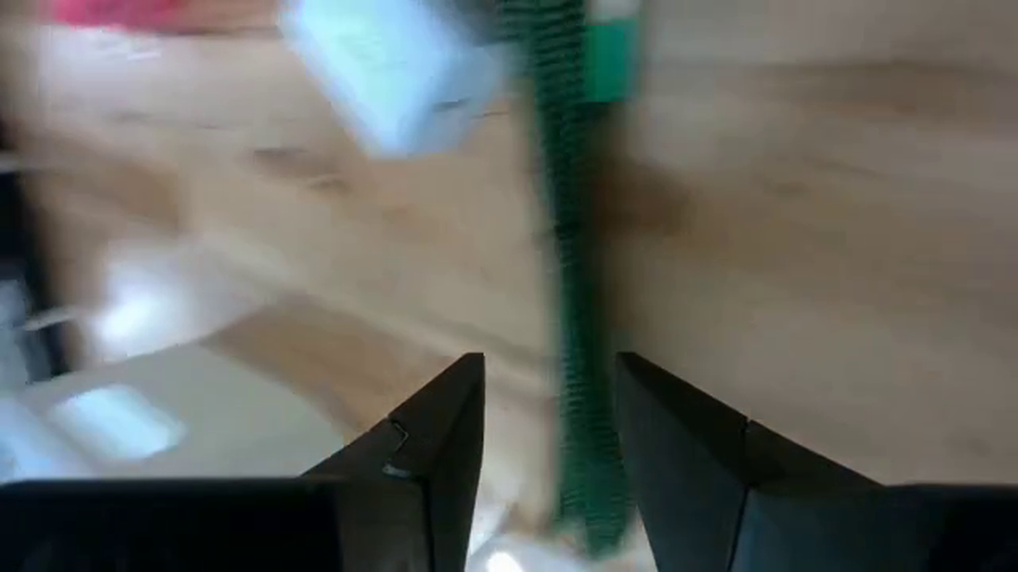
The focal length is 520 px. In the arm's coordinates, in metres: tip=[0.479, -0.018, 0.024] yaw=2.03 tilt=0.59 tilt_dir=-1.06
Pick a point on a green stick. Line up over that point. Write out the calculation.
Green stick: at (567, 302)
Spot straight below the gripper: (623, 323)
Offset right in the image ≈ -0.013 m
Offset up in the image ≈ 0.005 m
Image right, in the arm's axes = (cos(yaw), sin(yaw)) = (cos(2.03), sin(2.03)) = (-0.443, 0.896)
Image up, in the arm's axes = (-sin(yaw), cos(yaw)) = (-0.896, -0.443)
Move = offset right × image right + offset up × image up = -0.013 × (-0.443, 0.896) + 0.005 × (-0.896, -0.443) = (0.001, -0.014) m
Target = tip + move = (0.479, -0.018) + (0.001, -0.014) = (0.480, -0.032) m
Distance to move = √(0.001² + (-0.014)²) = 0.014 m
Lined up already (within 0.02 m)? 0.014 < 0.02, so yes
